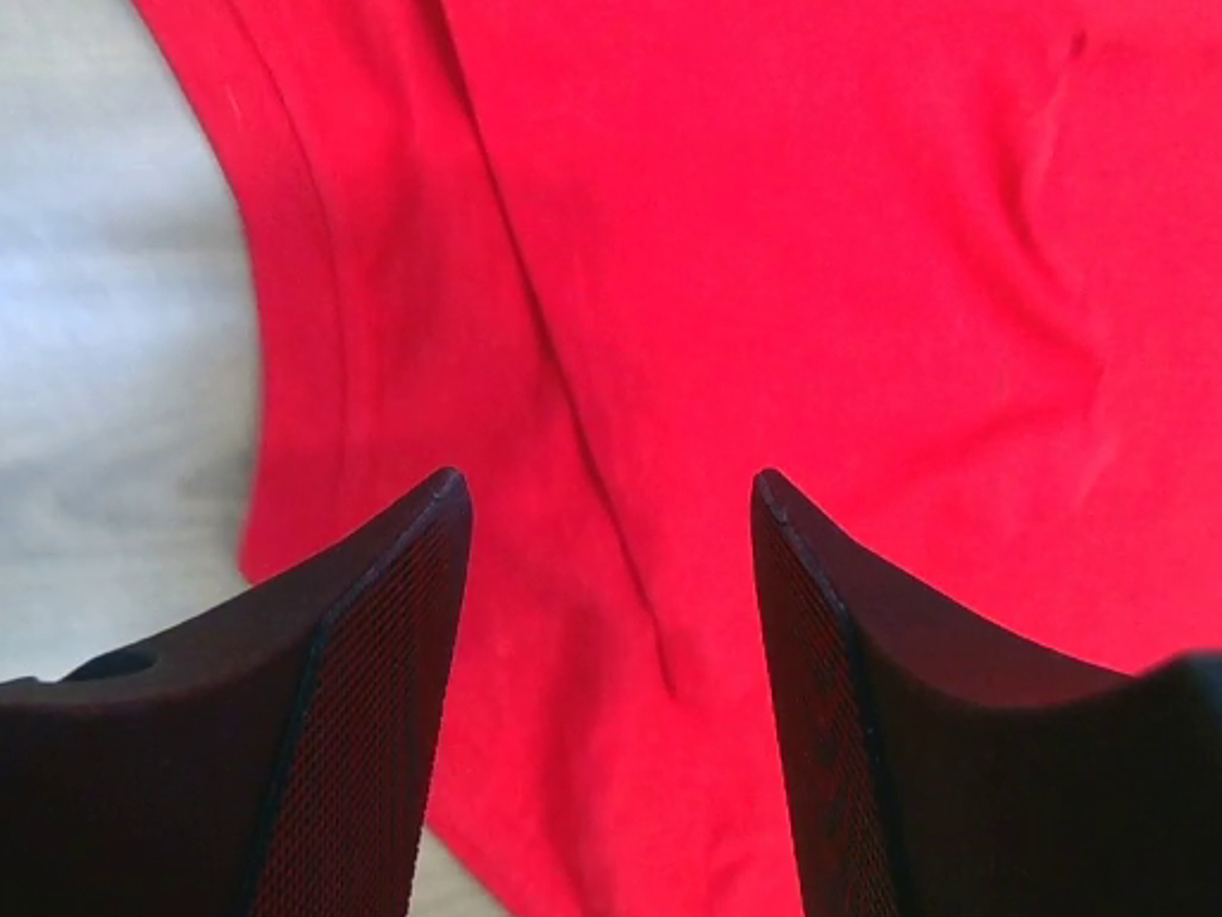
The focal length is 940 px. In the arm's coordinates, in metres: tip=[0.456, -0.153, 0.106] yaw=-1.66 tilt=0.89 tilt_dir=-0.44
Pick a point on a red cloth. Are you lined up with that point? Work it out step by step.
Red cloth: pixel (915, 148)
Going straight down, the gripper lands at: (489, 434)
Gap right in the picture ≈ 0.117 m
Gap up in the picture ≈ 0.074 m
Picture right, in the arm's axes = (cos(yaw), sin(yaw)) = (cos(-1.66), sin(-1.66)) = (-0.089, -0.996)
Picture up, in the arm's axes = (-sin(yaw), cos(yaw)) = (0.996, -0.089)
Move = gap right × picture right + gap up × picture up = 0.117 × (-0.089, -0.996) + 0.074 × (0.996, -0.089) = (0.063, -0.123) m
Goal = tip + move = (0.456, -0.153) + (0.063, -0.123) = (0.519, -0.276) m
Distance to move = √(0.063² + (-0.123)²) = 0.138 m
Lined up (within 0.02 m)? 0.138 ≥ 0.02, so no
